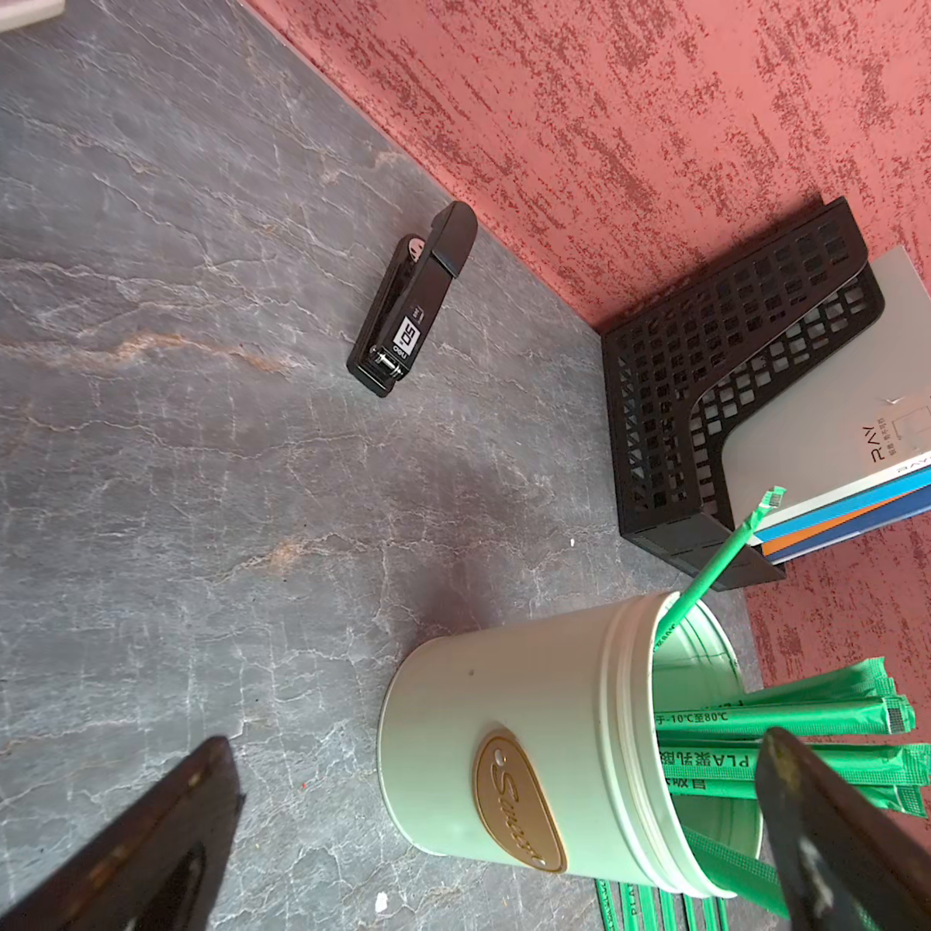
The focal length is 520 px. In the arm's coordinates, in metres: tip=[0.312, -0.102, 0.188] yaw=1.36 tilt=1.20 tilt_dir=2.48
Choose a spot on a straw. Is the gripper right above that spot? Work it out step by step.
Straw: at (716, 567)
Spot straight below the gripper: (145, 775)
Gap right in the image: about 0.140 m
Gap up in the image: about 0.070 m
Image right, in the arm's axes = (cos(yaw), sin(yaw)) = (cos(1.36), sin(1.36)) = (0.209, 0.978)
Image up, in the arm's axes = (-sin(yaw), cos(yaw)) = (-0.978, 0.209)
Move = gap right * image right + gap up * image up = 0.140 * (0.209, 0.978) + 0.070 * (-0.978, 0.209) = (-0.039, 0.152) m
Goal = tip + move = (0.312, -0.102) + (-0.039, 0.152) = (0.273, 0.050) m
Distance to move = sqrt((-0.039)^2 + 0.152^2) = 0.157 m
Lined up (within 0.02 m)? 0.157 >= 0.02, so no
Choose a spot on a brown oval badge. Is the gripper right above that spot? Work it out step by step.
Brown oval badge: at (514, 812)
Spot straight below the gripper: (145, 775)
Gap right in the image: about 0.112 m
Gap up in the image: about -0.013 m
Image right, in the arm's axes = (cos(yaw), sin(yaw)) = (cos(1.36), sin(1.36)) = (0.209, 0.978)
Image up, in the arm's axes = (-sin(yaw), cos(yaw)) = (-0.978, 0.209)
Move = gap right * image right + gap up * image up = 0.112 * (0.209, 0.978) + (-0.013) * (-0.978, 0.209) = (0.036, 0.107) m
Goal = tip + move = (0.312, -0.102) + (0.036, 0.107) = (0.348, 0.005) m
Distance to move = sqrt(0.036^2 + 0.107^2) = 0.113 m
Lined up (within 0.02 m)? 0.113 >= 0.02, so no
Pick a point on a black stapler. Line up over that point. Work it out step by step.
Black stapler: at (427, 263)
Spot straight below the gripper: (145, 775)
Gap right in the image: about 0.069 m
Gap up in the image: about 0.281 m
Image right, in the arm's axes = (cos(yaw), sin(yaw)) = (cos(1.36), sin(1.36)) = (0.209, 0.978)
Image up, in the arm's axes = (-sin(yaw), cos(yaw)) = (-0.978, 0.209)
Move = gap right * image right + gap up * image up = 0.069 * (0.209, 0.978) + 0.281 * (-0.978, 0.209) = (-0.260, 0.126) m
Goal = tip + move = (0.312, -0.102) + (-0.260, 0.126) = (0.052, 0.024) m
Distance to move = sqrt((-0.260)^2 + 0.126^2) = 0.289 m
Lined up before moving (within 0.02 m)? 0.289 >= 0.02, so no
